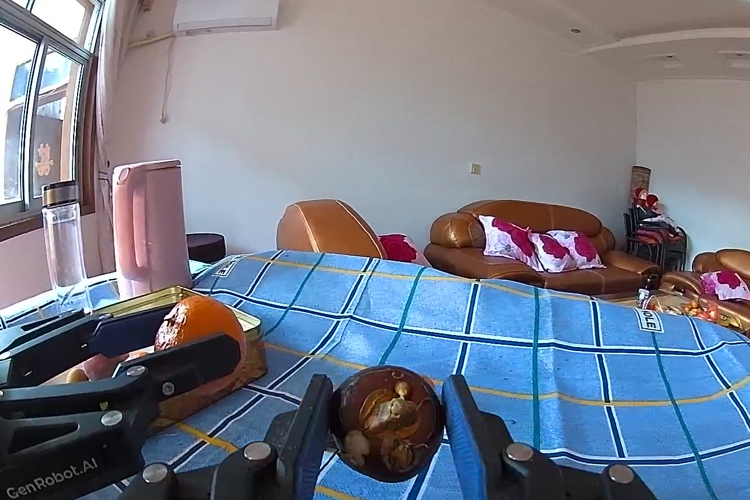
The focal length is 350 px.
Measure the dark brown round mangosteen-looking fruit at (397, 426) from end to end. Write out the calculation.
Physical size ~ 3.6 cm
Edges: (333, 406), (440, 439)
Size in pixels = sqrt((440 - 333)**2 + (439 - 406)**2) = 112 px
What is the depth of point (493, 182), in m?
2.914
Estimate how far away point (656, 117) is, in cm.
295.5
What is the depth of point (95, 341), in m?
0.123
